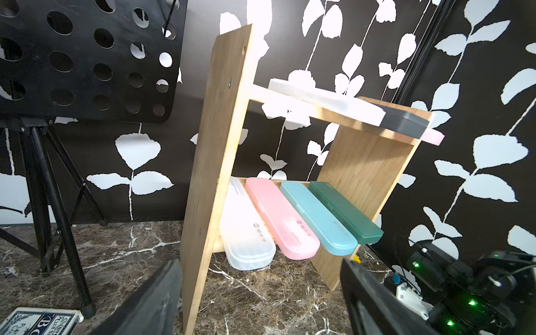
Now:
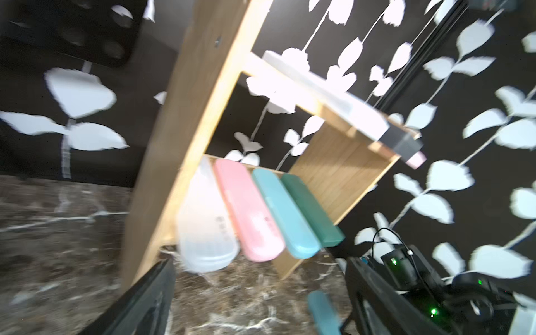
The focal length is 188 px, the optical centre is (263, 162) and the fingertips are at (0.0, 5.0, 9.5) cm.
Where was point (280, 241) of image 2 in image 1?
[315, 240]
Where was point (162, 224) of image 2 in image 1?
[211, 233]
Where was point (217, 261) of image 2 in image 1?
[258, 258]
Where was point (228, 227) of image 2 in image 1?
[265, 232]
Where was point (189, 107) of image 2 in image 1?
[218, 136]
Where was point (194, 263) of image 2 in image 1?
[239, 260]
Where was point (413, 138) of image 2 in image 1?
[414, 114]
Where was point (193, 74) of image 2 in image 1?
[217, 112]
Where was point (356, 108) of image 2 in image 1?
[352, 103]
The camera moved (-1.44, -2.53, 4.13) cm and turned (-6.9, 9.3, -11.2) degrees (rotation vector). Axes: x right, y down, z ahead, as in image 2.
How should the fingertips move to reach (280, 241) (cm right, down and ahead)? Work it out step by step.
Same point in image 1: (315, 240)
Lens distortion: small
With the camera's turn undone = (315, 240) rotated by (6.9, -9.3, 11.2) degrees = (269, 218)
Disparity in y = 218 - 241 = -23 px
Pixels from centre = 218 - 162 = 56 px
Depth = (focal length · move down - pixels from centre · move ahead) / disparity = (188 · (-2.53) - 56 · 4.13) / (-23) = (-475.64 - 231.28) / (-23) = -706.92 / (-23) = 30.7 cm
Right of the camera ≈ 2.8 cm
Down from the camera ≈ 12.1 cm
Offset = (right, down, depth) - fingertips = (2.8, 12.1, 30.7) - (0.0, 5.0, 9.5) = (2.8, 7.1, 21.2) cm
Between the fingers? no
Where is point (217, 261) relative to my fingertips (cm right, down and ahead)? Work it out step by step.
Same point in image 1: (258, 258)
Lens distortion: small
With the camera's turn undone = (258, 258) rotated by (6.9, -9.3, 11.2) degrees = (212, 227)
Disparity in y = 227 - 261 = -34 px
Pixels from centre = 227 - 162 = 65 px
Depth = (focal length · move down - pixels from centre · move ahead) / disparity = (188 · (-2.53) - 65 · 4.13) / (-34) = (-475.64 - 268.45) / (-34) = -744.09 / (-34) = 21.9 cm
Right of the camera ≈ -5.4 cm
Down from the camera ≈ 10.7 cm
Offset = (right, down, depth) - fingertips = (-5.4, 10.7, 21.9) - (0.0, 5.0, 9.5) = (-5.4, 5.7, 12.4) cm
Between the fingers? no
